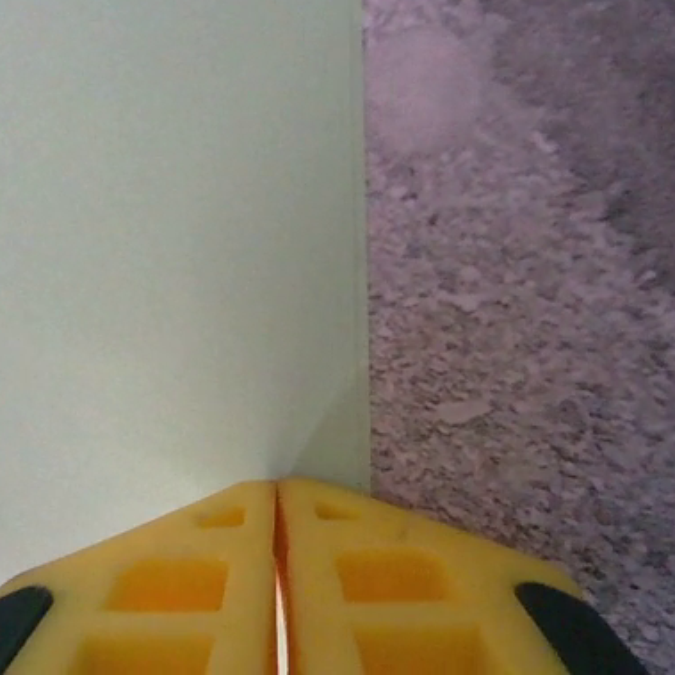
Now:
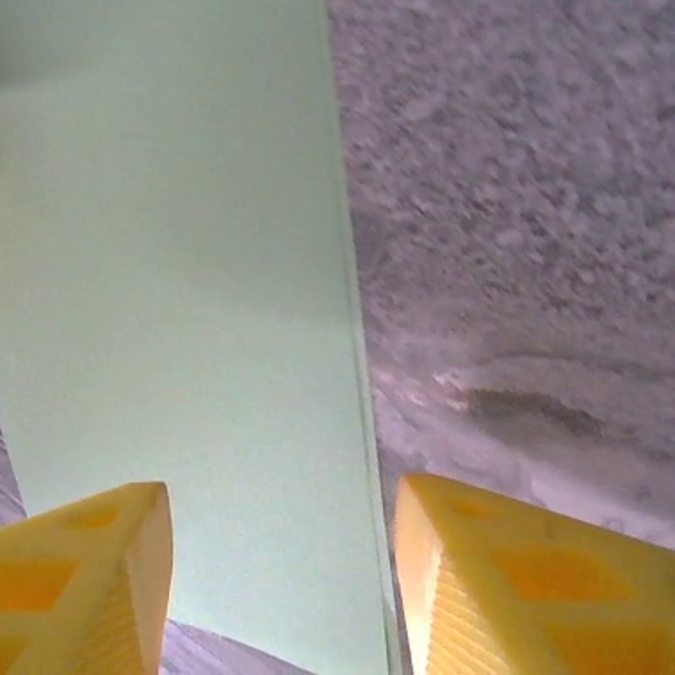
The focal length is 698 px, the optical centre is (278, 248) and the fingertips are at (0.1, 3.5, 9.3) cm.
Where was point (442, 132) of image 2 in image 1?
[483, 443]
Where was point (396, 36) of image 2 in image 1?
[433, 329]
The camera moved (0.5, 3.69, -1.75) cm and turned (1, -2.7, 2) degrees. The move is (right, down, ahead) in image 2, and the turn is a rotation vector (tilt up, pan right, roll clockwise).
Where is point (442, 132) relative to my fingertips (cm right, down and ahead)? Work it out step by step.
In image 1: (483, 443)
Lens distortion: small
Corrected for the turn = (483, 443) rotated by (-1, 2.7, -2) degrees = (527, 451)
Parallax in y = 451 - 132 = 319 px
Pixels from centre = 451 - 248 = 203 px
Depth = (focal length × move down - pixels from centre × move ahead) / parallax = (698 × 3.69 - 203 × (-1.75)) / 319 = (2575.62 - (-355.25)) / 319 = 2930.87 / 319 = 9.2 cm
Right of the camera = (x - centre x) × depth / focal length = (442 - 278) × 9.2 / 698 = 2.2 cm
Down from the camera = (y - centre y) × depth / focal length = (132 - 248) × 9.2 / 698 = -1.5 cm
From the fingertips = (right, down, depth) - fingertips = (2.2, -1.5, 9.2) - (0.1, 3.5, 9.3) = (2.1, -5.0, -0.1) cm
Between the fingers? no
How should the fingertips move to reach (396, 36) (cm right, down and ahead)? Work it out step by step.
In image 1: (433, 329)
Lens distortion: small
Corrected for the turn = (433, 329) rotated by (-1, 2.7, -2) degrees = (471, 336)
Parallax in y = 336 - 36 = 300 px
Pixels from centre = 336 - 248 = 88 px
Depth = (focal length × move down - pixels from centre × move ahead) / parallax = (698 × 3.69 - 88 × (-1.75)) / 300 = (2575.62 - (-154)) / 300 = 2729.62 / 300 = 9.1 cm
Right of the camera = (x - centre x) × depth / focal length = (396 - 278) × 9.1 / 698 = 1.5 cm
Down from the camera = (y - centre y) × depth / focal length = (36 - 248) × 9.1 / 698 = -2.8 cm
From the fingertips = (right, down, depth) - fingertips = (1.5, -2.8, 9.1) - (0.1, 3.5, 9.3) = (1.4, -6.3, -0.2) cm
Between the fingers? no
